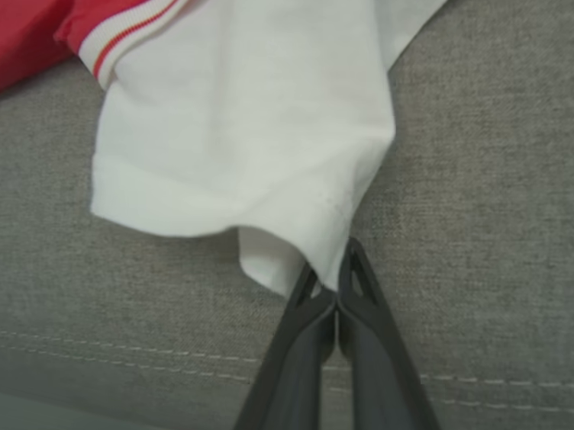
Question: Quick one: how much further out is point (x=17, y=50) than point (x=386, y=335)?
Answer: ~90 mm

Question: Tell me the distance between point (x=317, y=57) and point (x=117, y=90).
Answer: ~70 mm

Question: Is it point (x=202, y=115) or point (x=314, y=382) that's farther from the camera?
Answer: Point (x=202, y=115)

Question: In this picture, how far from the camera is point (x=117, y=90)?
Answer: ~127 mm

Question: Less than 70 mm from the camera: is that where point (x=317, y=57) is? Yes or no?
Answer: No

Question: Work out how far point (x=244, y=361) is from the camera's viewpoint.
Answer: ~111 mm

